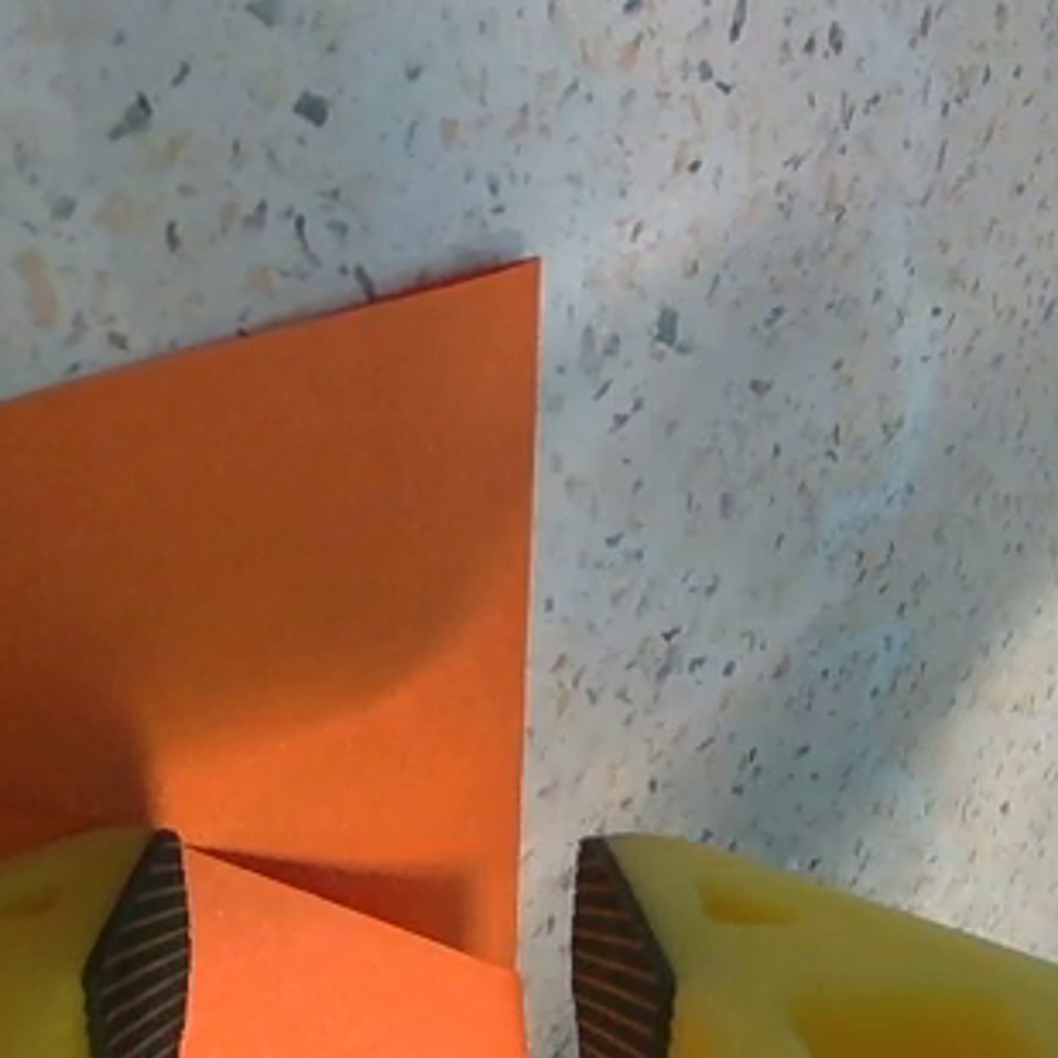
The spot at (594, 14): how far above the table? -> It's 0.0 centimeters up.
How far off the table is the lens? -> The camera is at 6.6 centimeters.
